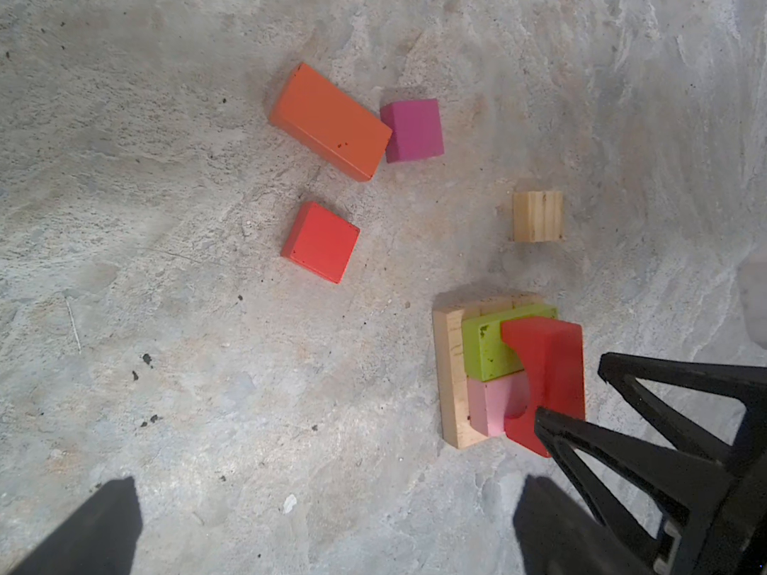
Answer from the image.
1. In a coordinate system for this image where y increases upward, would the orange brick at pixel <317, 112> get a lower y value than the red cube at pixel <321, 239>?
No
2. Should a stitched panorama frame go on the right or left edge to reveal more space on the magenta cube at pixel <411, 118>'s side of the gripper?
Right
